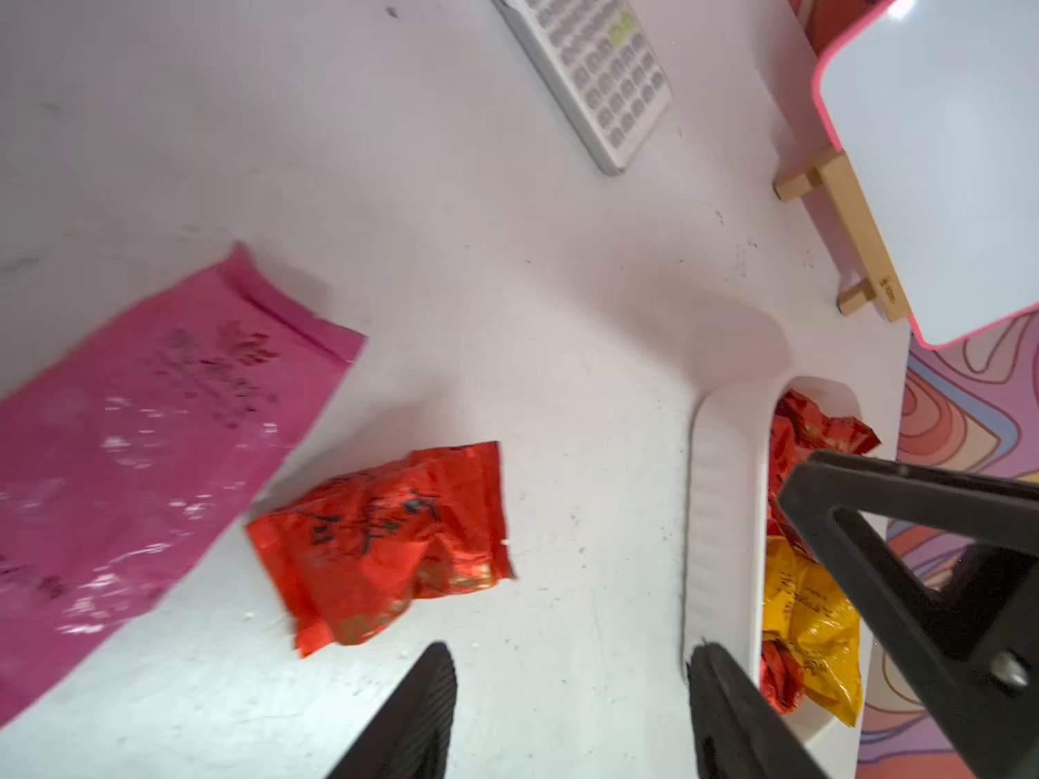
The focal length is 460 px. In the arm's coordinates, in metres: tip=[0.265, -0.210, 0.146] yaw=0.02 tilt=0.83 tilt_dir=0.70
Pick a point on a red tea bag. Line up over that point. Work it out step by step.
Red tea bag: at (383, 542)
Spot straight below the gripper: (400, 558)
Error right in the picture ≈ -0.005 m
Error up in the picture ≈ 0.006 m
Picture right, in the arm's axes = (cos(yaw), sin(yaw)) = (cos(0.02), sin(0.02)) = (1.000, 0.020)
Picture up, in the arm's axes = (-sin(yaw), cos(yaw)) = (-0.020, 1.000)
Move = error right × picture right + error up × picture up = -0.005 × (1.000, 0.020) + 0.006 × (-0.020, 1.000) = (-0.005, 0.006) m
New position = tip + move = (0.265, -0.210) + (-0.005, 0.006) = (0.260, -0.204) m
Distance to move = √((-0.005)² + 0.006²) = 0.008 m
Lined up before the move (within 0.02 m)? 0.008 < 0.02, so yes
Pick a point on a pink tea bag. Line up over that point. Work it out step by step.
Pink tea bag: at (115, 474)
Spot straight below the gripper: (400, 558)
Error right in the picture ≈ -0.075 m
Error up in the picture ≈ 0.034 m
Picture right, in the arm's axes = (cos(yaw), sin(yaw)) = (cos(0.02), sin(0.02)) = (1.000, 0.020)
Picture up, in the arm's axes = (-sin(yaw), cos(yaw)) = (-0.020, 1.000)
Move = error right × picture right + error up × picture up = -0.075 × (1.000, 0.020) + 0.034 × (-0.020, 1.000) = (-0.076, 0.033) m
New position = tip + move = (0.265, -0.210) + (-0.076, 0.033) = (0.189, -0.177) m
Distance to move = √((-0.076)² + 0.033²) = 0.083 m
Lined up before the move (within 0.02 m)? 0.083 ≥ 0.02, so no
